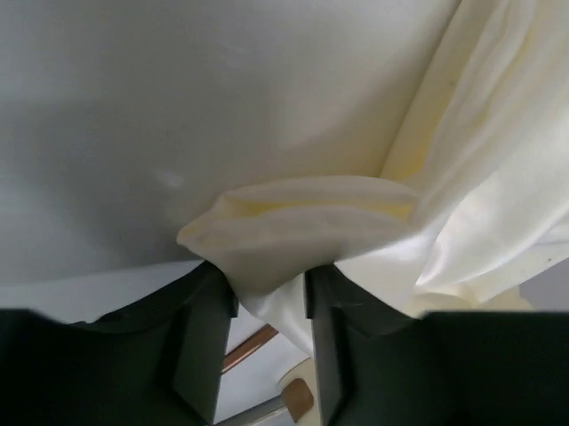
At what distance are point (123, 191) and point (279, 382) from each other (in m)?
0.32

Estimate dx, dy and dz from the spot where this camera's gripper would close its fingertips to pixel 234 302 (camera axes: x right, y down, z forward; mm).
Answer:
(-14, 17, -11)

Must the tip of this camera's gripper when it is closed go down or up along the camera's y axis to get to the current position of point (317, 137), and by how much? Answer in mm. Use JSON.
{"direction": "up", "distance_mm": 43}

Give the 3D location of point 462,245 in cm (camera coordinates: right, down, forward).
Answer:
(11.0, 1.8, 21.5)

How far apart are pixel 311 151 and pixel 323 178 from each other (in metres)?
0.01

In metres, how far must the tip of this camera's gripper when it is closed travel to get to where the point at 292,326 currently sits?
0.04

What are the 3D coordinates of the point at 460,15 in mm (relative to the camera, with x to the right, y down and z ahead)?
(55, -63, 108)

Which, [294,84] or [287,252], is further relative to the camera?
[287,252]

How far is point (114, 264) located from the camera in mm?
114

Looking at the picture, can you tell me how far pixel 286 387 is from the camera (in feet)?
1.14

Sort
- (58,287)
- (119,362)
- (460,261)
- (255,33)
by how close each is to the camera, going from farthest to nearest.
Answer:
(460,261), (58,287), (255,33), (119,362)

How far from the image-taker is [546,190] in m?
0.19

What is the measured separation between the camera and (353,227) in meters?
0.13

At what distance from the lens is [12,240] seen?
0.09 meters

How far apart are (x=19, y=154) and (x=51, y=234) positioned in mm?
28

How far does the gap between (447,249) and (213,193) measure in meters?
0.17

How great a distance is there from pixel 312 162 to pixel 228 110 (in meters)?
0.04

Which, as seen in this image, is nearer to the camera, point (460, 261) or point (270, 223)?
point (270, 223)

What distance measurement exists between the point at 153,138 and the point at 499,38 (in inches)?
4.60

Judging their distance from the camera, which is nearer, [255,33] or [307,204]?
[255,33]

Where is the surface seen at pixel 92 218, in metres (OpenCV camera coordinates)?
(-0.053, 0.001, 0.096)

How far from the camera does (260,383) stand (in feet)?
1.06

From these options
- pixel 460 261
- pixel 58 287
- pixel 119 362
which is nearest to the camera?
pixel 119 362

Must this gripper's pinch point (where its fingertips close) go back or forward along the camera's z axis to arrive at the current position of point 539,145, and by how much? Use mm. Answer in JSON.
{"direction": "forward", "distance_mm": 20}

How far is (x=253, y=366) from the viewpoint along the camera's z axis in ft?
0.91

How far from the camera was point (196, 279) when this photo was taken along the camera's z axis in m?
0.10

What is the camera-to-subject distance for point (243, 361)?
255mm
